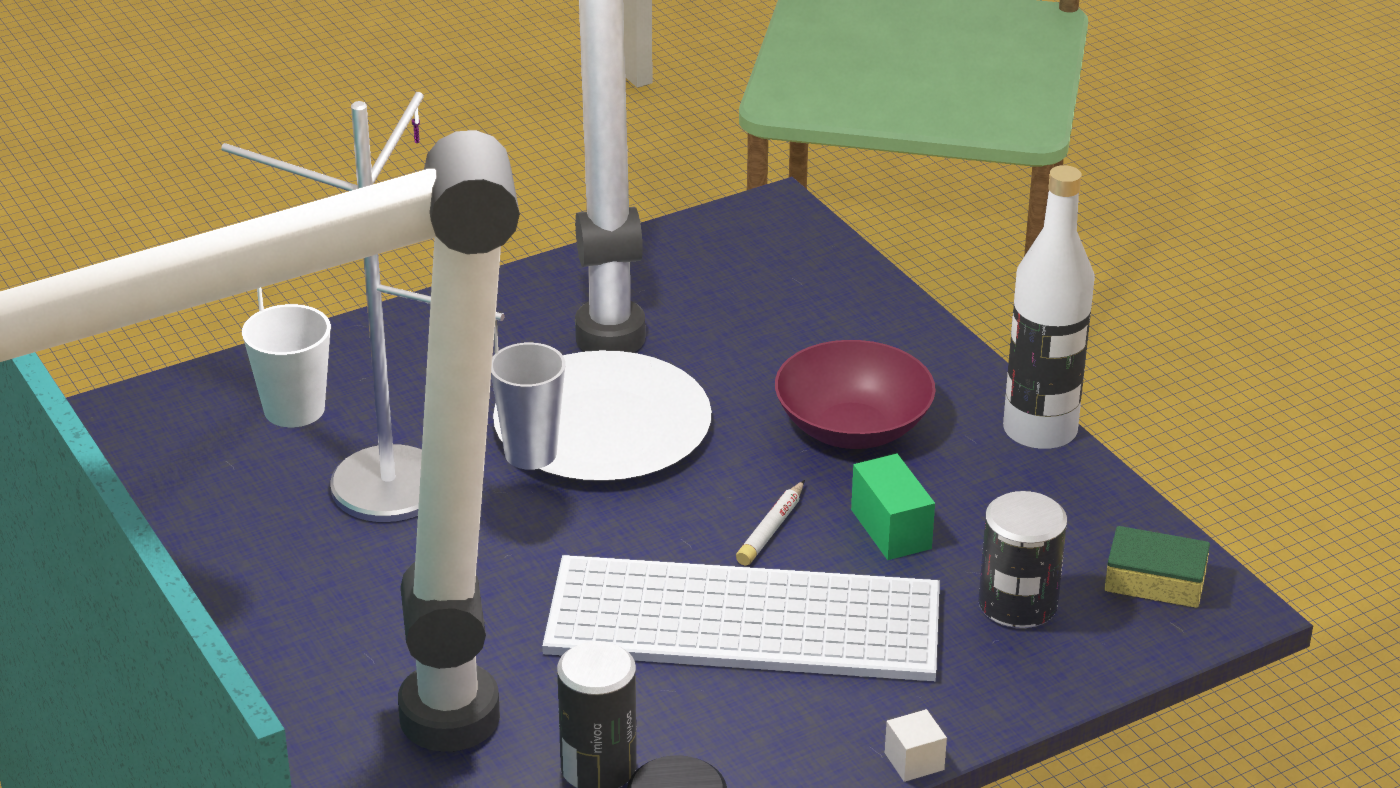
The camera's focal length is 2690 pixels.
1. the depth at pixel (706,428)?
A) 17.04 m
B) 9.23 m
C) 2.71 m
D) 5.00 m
C
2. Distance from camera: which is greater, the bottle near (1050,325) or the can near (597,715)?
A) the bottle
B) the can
A
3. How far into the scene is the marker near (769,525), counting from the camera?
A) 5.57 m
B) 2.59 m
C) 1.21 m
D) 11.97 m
B
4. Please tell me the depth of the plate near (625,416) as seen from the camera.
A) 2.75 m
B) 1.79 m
A
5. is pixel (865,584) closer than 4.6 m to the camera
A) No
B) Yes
B
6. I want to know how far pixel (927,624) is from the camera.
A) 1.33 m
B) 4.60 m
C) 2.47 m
C
